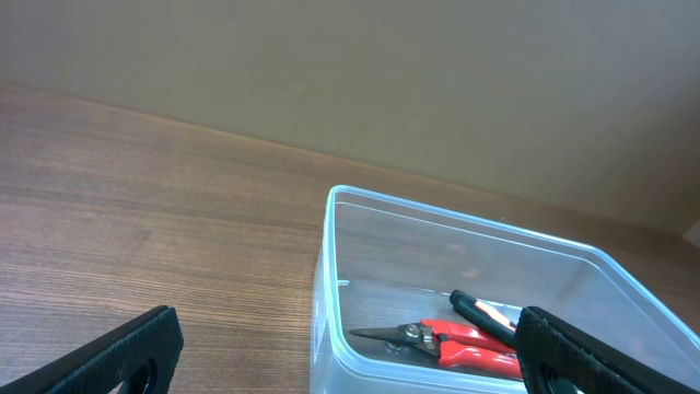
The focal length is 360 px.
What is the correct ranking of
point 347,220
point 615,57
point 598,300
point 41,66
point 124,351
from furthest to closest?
1. point 615,57
2. point 41,66
3. point 598,300
4. point 347,220
5. point 124,351

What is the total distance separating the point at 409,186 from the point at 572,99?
349 mm

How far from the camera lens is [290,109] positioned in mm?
592

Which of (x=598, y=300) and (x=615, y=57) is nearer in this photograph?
(x=598, y=300)

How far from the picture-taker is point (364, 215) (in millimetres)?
340

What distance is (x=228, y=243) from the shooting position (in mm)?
366

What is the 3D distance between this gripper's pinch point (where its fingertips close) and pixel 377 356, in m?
0.236

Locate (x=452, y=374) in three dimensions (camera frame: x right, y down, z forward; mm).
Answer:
(55, 97, 193)

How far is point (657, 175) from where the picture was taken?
2.567ft

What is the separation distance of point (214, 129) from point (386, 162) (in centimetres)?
30.8

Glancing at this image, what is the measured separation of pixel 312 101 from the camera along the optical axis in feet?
1.933

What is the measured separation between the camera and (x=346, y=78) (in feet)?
1.892

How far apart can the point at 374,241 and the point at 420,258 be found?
0.058 meters

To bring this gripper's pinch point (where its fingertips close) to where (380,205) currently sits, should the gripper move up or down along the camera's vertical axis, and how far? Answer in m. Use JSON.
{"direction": "up", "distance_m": 0.027}

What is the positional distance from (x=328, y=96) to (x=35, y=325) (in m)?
0.467

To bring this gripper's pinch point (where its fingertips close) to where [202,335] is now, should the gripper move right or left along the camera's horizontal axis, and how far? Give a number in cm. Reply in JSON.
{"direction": "left", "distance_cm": 11.3}

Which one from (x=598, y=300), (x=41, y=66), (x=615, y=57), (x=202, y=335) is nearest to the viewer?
(x=202, y=335)

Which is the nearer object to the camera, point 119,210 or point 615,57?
point 119,210

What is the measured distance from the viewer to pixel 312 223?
0.442 m

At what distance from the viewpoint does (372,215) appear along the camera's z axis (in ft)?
1.121

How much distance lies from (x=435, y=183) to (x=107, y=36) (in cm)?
57.5

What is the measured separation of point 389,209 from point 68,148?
0.393 meters

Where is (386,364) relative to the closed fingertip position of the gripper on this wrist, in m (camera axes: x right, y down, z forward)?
(0.019, 0.053, 0.089)

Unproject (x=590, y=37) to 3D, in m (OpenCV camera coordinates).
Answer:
(0.404, -0.272, 0.593)

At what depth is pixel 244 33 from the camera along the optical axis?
521 millimetres

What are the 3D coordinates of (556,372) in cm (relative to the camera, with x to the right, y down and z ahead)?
(4.6, 3.9, 7.9)

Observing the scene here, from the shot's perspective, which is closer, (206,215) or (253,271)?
(253,271)
